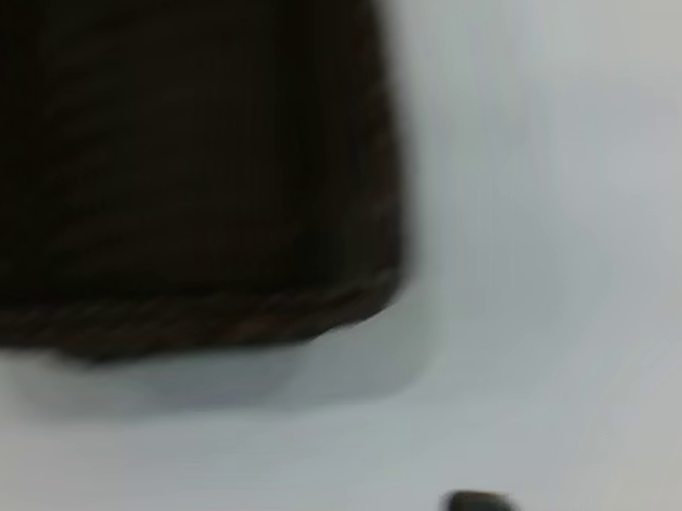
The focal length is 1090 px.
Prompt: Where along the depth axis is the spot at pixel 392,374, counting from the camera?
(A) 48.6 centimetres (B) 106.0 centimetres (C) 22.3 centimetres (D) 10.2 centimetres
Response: A

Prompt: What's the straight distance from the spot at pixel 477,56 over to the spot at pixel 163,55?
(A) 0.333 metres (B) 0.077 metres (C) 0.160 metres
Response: C

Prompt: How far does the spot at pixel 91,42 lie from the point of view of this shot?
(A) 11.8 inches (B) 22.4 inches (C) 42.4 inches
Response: B

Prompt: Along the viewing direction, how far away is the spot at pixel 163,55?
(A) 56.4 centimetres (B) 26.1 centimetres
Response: A

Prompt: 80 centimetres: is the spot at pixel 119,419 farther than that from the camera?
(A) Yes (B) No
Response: B

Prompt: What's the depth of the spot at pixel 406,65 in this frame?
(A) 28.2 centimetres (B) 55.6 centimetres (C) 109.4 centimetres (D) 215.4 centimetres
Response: B

